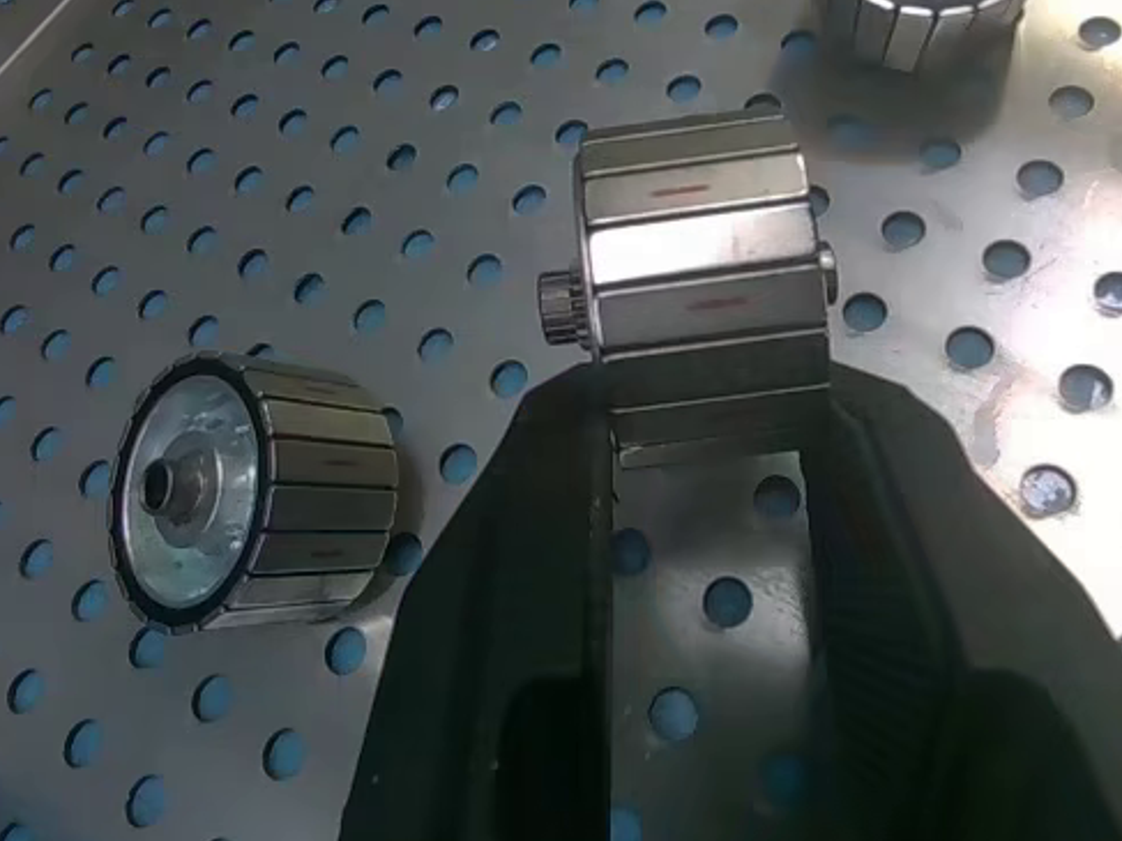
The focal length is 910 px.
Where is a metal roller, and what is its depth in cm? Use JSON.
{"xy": [254, 482], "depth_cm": 11.0}
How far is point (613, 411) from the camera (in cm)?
9.3
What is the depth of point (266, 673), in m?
0.128
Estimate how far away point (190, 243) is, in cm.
17.3
